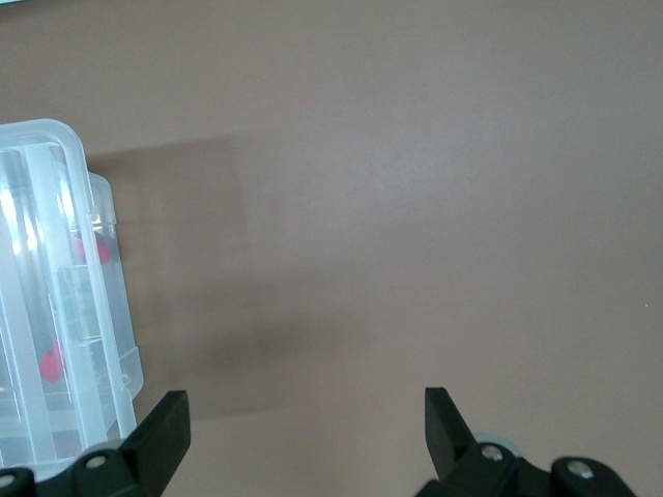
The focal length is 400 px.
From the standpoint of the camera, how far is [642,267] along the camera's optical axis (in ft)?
1.928

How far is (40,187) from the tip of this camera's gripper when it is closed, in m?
0.394

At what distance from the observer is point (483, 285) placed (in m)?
0.594

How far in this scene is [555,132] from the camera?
0.571 m

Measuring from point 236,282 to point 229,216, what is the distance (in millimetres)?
98

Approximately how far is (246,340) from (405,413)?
270mm

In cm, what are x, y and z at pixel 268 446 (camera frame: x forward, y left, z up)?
(62.4, 10.2, -30.8)

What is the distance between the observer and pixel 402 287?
1.956ft

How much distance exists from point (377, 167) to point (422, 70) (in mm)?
149

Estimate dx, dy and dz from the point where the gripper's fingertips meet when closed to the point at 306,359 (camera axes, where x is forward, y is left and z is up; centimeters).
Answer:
(44.5, 3.2, -10.7)

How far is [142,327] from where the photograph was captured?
60.9 centimetres

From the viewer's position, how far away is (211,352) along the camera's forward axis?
611 millimetres

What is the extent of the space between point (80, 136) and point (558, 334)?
30.29 inches

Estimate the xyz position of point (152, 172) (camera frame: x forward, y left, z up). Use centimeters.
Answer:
(58.5, 26.6, 11.4)

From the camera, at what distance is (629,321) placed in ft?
1.954

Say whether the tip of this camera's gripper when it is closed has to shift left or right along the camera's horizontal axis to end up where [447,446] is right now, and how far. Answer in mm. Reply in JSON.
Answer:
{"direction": "right", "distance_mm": 45}

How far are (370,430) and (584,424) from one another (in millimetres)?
331

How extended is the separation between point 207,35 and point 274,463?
0.649m

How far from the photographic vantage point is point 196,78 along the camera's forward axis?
57.1cm

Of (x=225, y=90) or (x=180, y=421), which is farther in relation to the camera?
(x=225, y=90)

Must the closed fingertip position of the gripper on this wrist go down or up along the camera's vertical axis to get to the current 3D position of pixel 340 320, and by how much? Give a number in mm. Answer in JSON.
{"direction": "down", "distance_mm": 46}

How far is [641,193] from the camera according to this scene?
1.894ft

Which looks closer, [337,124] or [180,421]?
[180,421]

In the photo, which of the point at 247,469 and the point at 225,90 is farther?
the point at 247,469

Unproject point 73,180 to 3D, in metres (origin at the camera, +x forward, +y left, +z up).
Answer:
(0.401, 0.264, 0.070)
